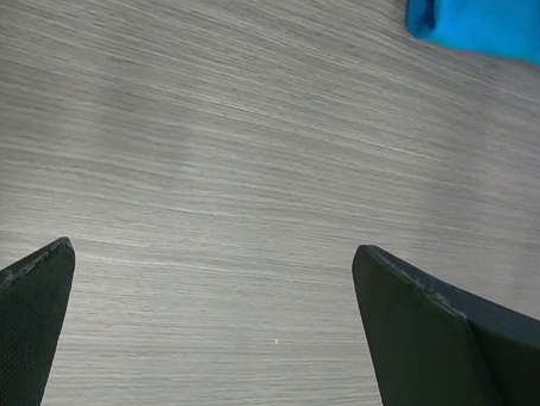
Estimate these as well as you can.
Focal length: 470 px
Please report the distance between the lens and point <41, 270>. Answer in cm. No need to be exact. Just the number.
Answer: 12
I'd like to know the distance between point <41, 270> and point <367, 232>. Answer in cm. No need to be exact. Just the number.
Answer: 28
Could you estimate how far point <367, 232> is from the camera, in cm? No need to be exact. Just the number.
Answer: 36
How far apart, point to point, are point <397, 351> and point <250, 174>, in cm? No need to be exact. Just the number.
Answer: 20
Distance of point <250, 174> from camera < 40 cm? Write 1 for yes and 0 for no.
Answer: 1
